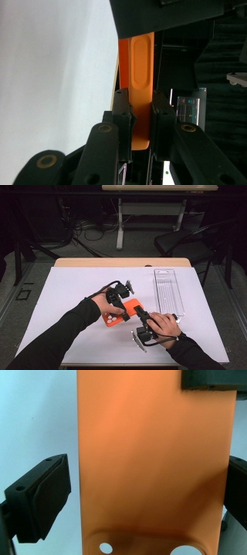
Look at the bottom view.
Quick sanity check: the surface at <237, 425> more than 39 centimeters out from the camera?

No.

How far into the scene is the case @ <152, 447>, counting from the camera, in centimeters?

About 8 centimeters.

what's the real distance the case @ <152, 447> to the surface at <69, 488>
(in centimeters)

About 5 centimeters.

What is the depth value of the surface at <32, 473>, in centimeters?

About 8 centimeters.

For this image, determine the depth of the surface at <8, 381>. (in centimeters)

About 17 centimeters.

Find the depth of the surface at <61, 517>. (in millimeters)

About 190 millimeters.

